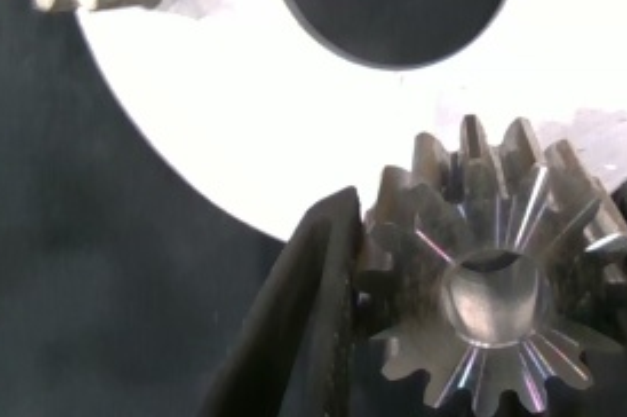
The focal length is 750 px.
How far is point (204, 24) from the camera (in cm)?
15.4
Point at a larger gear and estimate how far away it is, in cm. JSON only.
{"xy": [502, 241], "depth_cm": 10.4}
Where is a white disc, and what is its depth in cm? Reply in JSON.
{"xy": [273, 117], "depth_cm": 16.0}
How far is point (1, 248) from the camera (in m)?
0.185
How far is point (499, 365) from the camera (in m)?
0.108
